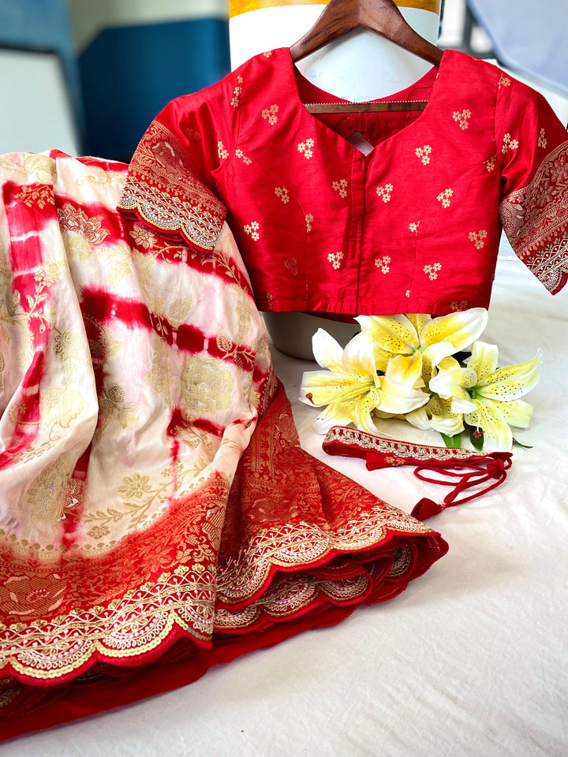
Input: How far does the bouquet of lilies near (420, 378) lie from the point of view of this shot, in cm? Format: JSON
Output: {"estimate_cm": 121.3}
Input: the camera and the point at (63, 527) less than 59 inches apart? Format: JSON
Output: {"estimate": true}
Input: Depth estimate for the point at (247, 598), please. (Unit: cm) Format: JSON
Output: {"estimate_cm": 91.5}
